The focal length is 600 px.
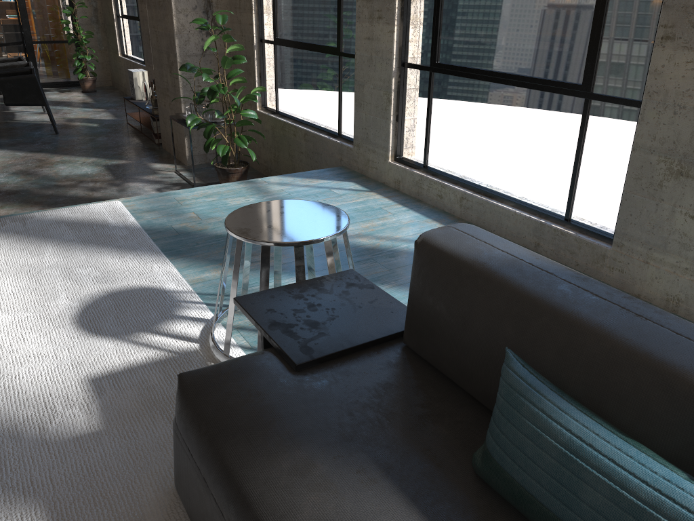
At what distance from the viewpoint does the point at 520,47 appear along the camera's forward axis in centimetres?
307

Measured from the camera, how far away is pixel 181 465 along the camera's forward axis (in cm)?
148

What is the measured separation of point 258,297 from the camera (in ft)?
5.90

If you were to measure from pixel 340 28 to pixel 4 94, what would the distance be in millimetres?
4890

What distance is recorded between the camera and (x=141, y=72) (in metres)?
7.88

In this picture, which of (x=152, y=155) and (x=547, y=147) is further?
(x=152, y=155)

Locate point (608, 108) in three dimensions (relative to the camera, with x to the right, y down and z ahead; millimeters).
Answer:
(1182, -684, 2713)

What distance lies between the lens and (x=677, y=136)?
7.87 feet

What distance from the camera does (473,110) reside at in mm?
3450

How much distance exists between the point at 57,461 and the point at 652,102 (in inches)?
99.0

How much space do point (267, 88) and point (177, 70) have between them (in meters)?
0.96

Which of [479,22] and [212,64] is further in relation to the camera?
[212,64]

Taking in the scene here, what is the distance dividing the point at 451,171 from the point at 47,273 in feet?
7.61

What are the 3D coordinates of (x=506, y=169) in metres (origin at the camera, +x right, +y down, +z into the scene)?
(0.88, -0.50, 3.32)

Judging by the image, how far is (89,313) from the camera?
8.14 feet

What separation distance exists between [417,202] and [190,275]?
5.40 ft

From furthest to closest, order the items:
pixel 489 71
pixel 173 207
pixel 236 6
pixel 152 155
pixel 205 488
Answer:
pixel 152 155
pixel 236 6
pixel 173 207
pixel 489 71
pixel 205 488

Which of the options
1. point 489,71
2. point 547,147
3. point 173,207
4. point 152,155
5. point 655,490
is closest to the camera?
point 655,490

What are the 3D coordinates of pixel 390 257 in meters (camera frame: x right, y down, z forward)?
(0.22, -0.02, 3.06)

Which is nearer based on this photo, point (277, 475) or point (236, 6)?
point (277, 475)

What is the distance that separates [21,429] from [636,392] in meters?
1.70

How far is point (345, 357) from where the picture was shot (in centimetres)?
155

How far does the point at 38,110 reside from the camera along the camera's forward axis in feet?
29.8
